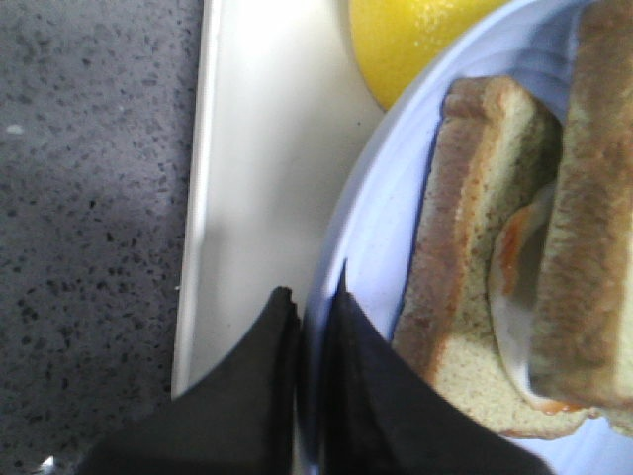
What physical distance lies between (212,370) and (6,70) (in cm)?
10.0

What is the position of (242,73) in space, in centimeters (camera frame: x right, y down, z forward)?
(-2.6, -4.9, 16.8)

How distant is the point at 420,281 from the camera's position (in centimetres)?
15.2

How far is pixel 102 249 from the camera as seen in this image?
0.449 feet

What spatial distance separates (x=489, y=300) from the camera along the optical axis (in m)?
0.15

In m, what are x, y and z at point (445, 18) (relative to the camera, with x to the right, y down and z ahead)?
(0.044, -0.067, 0.166)

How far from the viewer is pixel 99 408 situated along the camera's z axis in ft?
0.44

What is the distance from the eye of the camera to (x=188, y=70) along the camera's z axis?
0.518 ft

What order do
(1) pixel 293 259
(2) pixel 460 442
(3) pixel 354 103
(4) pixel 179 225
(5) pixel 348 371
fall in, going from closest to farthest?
(2) pixel 460 442 → (5) pixel 348 371 → (4) pixel 179 225 → (1) pixel 293 259 → (3) pixel 354 103

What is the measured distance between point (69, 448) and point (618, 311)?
0.14m

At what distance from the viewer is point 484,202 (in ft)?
0.48

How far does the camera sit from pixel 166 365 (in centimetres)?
14.5

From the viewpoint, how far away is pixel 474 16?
168mm

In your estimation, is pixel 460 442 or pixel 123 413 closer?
pixel 460 442

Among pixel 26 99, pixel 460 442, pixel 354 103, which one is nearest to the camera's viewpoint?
pixel 460 442

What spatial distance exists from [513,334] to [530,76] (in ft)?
0.30

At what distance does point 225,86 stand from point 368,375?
115mm

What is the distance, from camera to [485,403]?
0.15 metres

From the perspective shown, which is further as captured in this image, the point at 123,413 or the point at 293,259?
the point at 293,259

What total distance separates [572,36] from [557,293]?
0.306 feet

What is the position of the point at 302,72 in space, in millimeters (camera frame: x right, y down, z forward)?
(-6, -54, 185)

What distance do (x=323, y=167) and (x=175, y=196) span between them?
0.200ft

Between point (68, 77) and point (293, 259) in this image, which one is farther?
point (293, 259)
